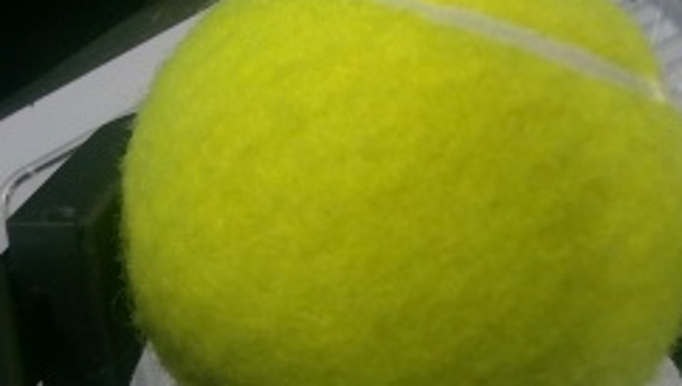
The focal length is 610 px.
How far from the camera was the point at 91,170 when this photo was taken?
0.272 ft

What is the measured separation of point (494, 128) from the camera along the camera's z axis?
0.183 ft

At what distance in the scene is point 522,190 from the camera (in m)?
0.057

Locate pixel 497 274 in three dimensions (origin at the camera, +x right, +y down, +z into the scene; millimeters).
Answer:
(15, 8, 57)

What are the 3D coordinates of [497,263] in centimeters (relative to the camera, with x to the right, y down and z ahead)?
(1.5, 0.6, 5.7)

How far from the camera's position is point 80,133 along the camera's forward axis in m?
0.299

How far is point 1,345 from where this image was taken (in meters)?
0.062

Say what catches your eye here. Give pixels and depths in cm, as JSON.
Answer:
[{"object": "ball", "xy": [418, 204], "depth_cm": 5.6}]

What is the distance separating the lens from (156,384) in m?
0.227

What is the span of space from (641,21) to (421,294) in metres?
0.239

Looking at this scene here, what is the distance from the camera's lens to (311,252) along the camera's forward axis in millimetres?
57

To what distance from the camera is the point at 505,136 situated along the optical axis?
2.21 inches

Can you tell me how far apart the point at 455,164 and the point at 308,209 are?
14 millimetres

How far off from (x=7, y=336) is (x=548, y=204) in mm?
56
